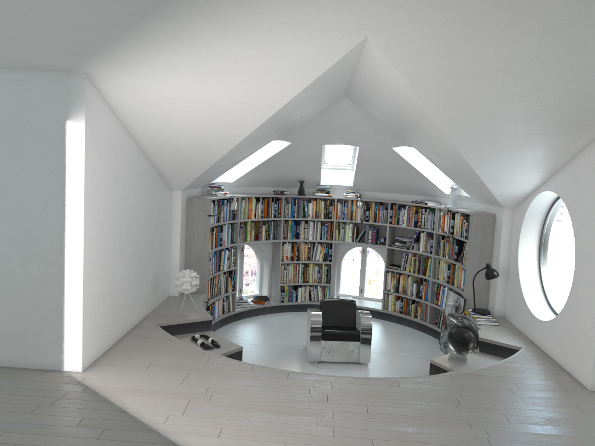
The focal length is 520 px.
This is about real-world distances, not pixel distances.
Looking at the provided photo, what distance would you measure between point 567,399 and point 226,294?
197 inches

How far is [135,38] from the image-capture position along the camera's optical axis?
3.83 m

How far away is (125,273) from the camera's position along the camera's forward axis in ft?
18.0

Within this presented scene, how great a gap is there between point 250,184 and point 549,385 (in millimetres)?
5416

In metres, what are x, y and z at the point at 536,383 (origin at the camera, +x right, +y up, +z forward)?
(2.24, -1.65, 4.83)

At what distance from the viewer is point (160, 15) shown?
3573 mm

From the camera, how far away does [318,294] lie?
9152mm

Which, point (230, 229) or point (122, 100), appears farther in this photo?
point (230, 229)

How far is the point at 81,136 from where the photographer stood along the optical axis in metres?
4.39

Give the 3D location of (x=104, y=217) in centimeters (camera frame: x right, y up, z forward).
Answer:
(-183, -9, 488)

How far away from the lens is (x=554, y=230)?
27.8 metres

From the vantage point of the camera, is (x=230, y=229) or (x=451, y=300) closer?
(x=451, y=300)

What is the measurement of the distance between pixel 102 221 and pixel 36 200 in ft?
1.99

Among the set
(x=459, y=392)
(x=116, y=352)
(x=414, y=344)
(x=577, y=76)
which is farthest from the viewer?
(x=414, y=344)

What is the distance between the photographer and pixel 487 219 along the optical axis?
7.13 meters

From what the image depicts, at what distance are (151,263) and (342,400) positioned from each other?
3111 mm

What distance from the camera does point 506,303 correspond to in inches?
272

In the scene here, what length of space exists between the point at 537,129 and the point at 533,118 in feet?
0.72

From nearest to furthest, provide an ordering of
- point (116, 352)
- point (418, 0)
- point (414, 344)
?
point (418, 0)
point (116, 352)
point (414, 344)

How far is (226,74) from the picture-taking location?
13.8 feet

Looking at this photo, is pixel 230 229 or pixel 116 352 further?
pixel 230 229

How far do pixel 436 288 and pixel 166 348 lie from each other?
456cm

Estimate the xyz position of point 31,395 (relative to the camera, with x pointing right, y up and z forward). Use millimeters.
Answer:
(-2117, -1495, 4102)
